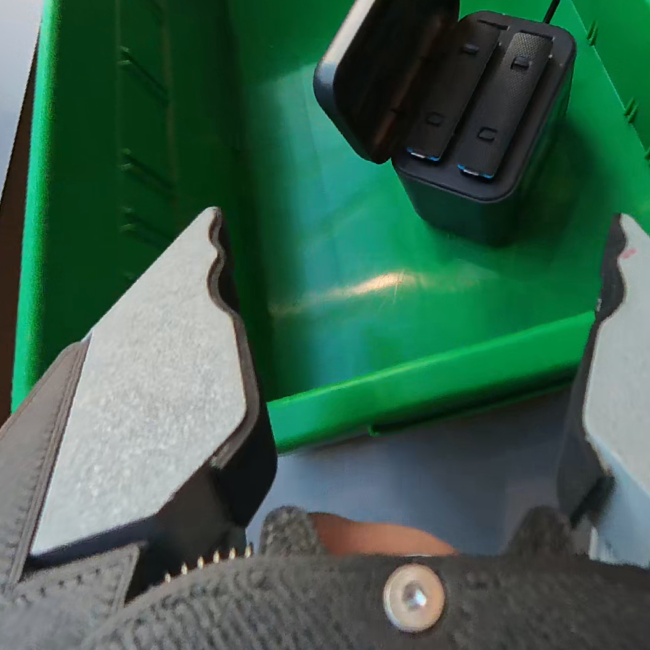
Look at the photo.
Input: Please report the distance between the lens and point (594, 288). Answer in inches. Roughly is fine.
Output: 7 in
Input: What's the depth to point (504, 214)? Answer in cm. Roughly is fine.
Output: 17 cm
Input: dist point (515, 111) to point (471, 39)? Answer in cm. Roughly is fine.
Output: 4 cm
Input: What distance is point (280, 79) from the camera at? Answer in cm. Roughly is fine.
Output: 26 cm
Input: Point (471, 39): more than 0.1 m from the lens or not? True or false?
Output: true
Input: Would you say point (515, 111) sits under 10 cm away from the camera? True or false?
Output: false
